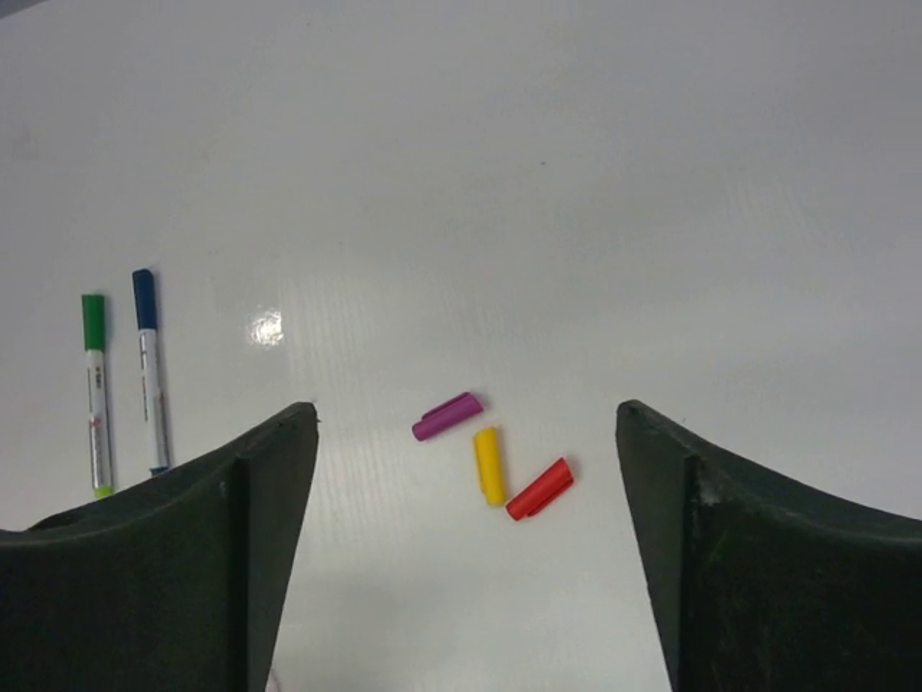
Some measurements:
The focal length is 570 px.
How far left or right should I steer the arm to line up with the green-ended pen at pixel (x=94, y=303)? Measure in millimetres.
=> For the green-ended pen at pixel (x=94, y=303): 261 millimetres to the left.
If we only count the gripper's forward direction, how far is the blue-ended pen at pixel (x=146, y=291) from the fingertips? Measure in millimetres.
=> 190 millimetres forward.
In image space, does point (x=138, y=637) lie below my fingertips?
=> Yes.
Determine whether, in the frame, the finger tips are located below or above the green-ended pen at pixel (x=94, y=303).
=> The finger tips appear below the green-ended pen at pixel (x=94, y=303) in the frame.
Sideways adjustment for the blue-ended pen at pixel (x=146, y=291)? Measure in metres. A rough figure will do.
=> Around 0.22 metres to the left.
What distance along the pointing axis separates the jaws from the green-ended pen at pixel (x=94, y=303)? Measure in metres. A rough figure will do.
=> 0.19 metres in the pointing direction.
